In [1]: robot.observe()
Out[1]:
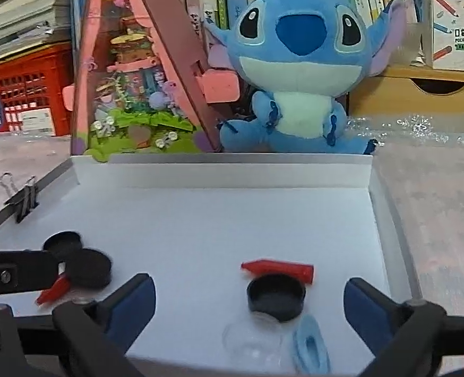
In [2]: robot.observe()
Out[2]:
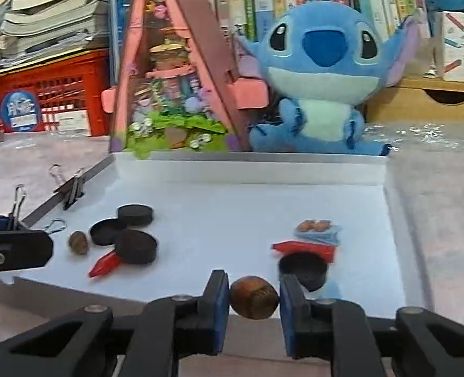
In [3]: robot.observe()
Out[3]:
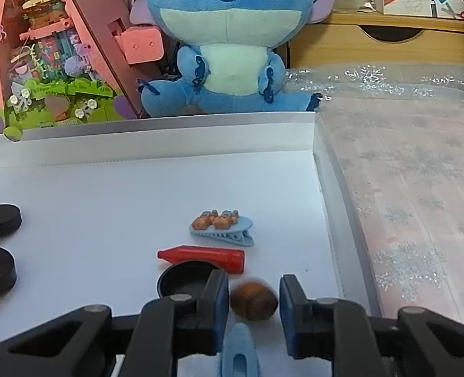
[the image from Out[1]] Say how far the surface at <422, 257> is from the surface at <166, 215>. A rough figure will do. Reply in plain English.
Close to 206 millimeters.

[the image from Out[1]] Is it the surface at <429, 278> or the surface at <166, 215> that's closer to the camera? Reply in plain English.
The surface at <429, 278> is the nearer one.

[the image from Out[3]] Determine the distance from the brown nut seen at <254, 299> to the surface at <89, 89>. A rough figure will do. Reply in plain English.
The distance is about 285 millimeters.

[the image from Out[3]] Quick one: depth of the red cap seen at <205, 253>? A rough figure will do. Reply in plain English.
Around 202 millimeters.

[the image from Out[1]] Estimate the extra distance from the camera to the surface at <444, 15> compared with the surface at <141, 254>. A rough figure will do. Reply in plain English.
I'd say 119 millimeters.

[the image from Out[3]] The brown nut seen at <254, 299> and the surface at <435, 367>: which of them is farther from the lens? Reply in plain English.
That would be the brown nut seen at <254, 299>.

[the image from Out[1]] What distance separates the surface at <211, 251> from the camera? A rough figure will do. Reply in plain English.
Somewhere near 281 millimeters.

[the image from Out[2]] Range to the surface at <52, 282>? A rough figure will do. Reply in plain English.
278 millimeters or so.

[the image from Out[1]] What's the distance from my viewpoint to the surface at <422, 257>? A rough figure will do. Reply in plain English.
I'd say 254 millimeters.

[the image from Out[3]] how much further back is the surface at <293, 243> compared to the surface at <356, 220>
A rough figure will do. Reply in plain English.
Around 35 millimeters, I think.

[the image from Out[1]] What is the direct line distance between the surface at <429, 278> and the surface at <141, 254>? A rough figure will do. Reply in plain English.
Around 203 millimeters.

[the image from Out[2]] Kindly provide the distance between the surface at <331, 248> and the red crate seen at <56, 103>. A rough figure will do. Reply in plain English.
roughly 527 millimeters

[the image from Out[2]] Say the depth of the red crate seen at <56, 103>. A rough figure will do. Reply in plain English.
Maybe 608 millimeters.

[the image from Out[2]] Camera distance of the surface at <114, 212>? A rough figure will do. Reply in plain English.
Depth: 373 millimeters.

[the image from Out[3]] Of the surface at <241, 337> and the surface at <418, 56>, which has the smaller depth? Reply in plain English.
Pretty sure it's the surface at <241, 337>.

